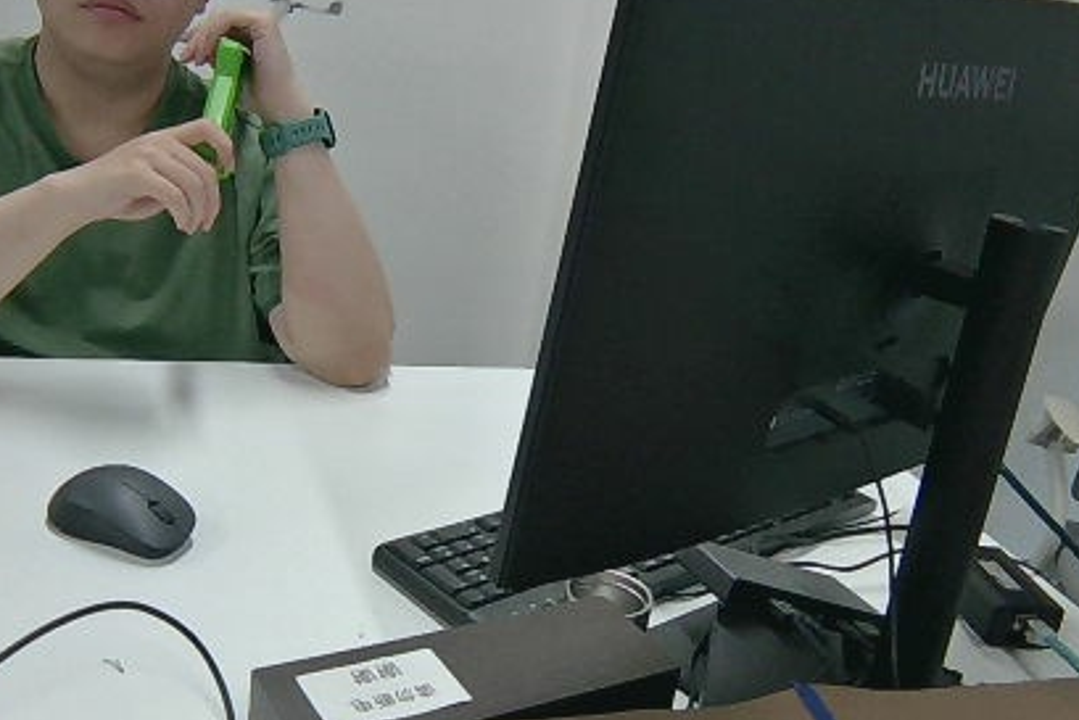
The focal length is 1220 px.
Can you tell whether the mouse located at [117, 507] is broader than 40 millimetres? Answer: Yes.
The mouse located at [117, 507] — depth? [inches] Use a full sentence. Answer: The camera is separated from the mouse located at [117, 507] by 33.4 inches.
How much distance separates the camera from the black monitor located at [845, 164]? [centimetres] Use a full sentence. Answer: The range from the camera to the black monitor located at [845, 164] is 62.7 centimetres.
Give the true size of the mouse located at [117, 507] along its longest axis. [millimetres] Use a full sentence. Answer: The estimate for the length of the mouse located at [117, 507] is 100 millimetres.
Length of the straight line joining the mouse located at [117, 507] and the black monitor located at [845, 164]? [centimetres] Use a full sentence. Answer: The distance of the mouse located at [117, 507] from the black monitor located at [845, 164] is about 53.6 centimetres.
